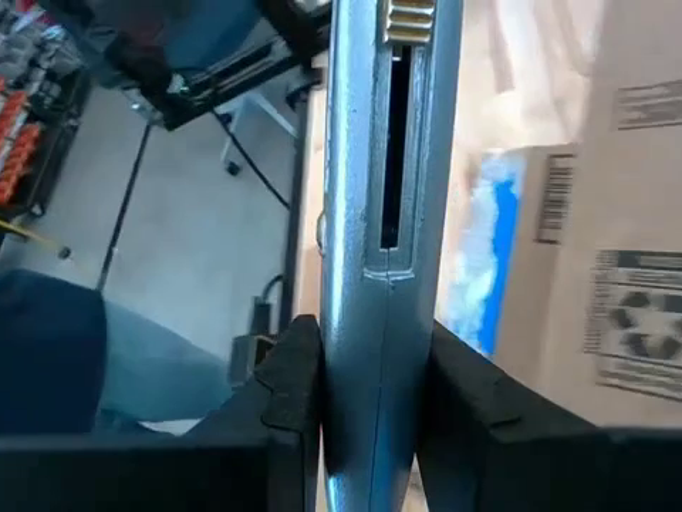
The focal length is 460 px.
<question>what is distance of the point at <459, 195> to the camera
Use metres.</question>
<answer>It's roughly 0.400 metres from the lens.</answer>
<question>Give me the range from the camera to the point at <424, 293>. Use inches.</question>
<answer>Approximately 3.0 inches.</answer>
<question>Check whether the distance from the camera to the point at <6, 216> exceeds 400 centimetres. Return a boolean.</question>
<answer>False</answer>
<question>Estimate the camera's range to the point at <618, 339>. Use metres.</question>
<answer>It's 0.161 metres away.</answer>
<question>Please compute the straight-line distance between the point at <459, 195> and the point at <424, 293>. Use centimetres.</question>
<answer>The distance is about 34.1 centimetres.</answer>
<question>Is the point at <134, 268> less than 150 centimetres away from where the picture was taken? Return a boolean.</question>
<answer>False</answer>
